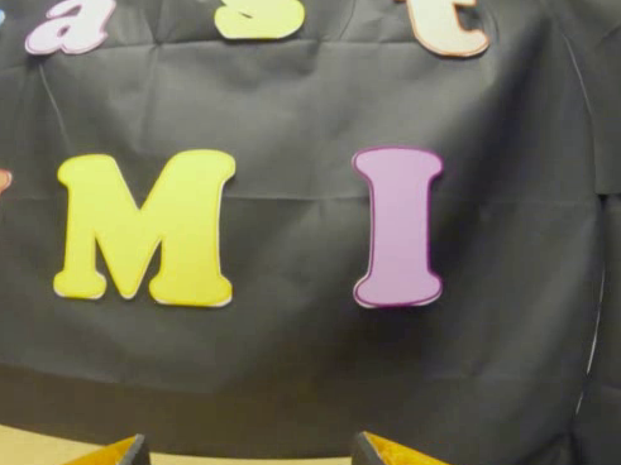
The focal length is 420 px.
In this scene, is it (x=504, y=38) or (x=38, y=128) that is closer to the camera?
(x=38, y=128)

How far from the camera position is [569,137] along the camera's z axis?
2.514 ft

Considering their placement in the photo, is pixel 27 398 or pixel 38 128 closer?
pixel 27 398

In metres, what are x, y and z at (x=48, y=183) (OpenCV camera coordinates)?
(-0.514, -0.121, 0.685)

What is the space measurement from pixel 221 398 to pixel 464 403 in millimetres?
466

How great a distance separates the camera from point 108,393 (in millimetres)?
624

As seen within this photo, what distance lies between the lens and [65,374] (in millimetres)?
617

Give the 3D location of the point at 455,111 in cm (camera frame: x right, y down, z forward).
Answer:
(29.7, -27.7, 75.3)

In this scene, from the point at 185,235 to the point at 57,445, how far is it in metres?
0.523

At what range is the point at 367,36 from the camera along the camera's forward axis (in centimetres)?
79.3

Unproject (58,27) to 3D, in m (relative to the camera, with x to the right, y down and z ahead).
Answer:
(-0.584, -0.594, 0.733)

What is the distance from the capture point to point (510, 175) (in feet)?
2.436

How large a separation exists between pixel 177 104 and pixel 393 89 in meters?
0.431

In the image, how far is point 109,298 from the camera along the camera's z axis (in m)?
0.660

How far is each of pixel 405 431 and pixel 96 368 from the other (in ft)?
1.975

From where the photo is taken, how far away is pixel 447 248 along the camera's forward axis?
0.713 meters

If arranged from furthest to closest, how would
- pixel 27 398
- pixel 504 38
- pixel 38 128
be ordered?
pixel 504 38 → pixel 38 128 → pixel 27 398

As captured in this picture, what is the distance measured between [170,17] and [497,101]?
0.737m

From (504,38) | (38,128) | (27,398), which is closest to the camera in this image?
(27,398)

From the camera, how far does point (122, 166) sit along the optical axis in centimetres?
70.5

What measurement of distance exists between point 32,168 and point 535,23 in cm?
126.7

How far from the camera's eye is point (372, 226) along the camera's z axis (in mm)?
705

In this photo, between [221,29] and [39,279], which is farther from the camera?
[221,29]
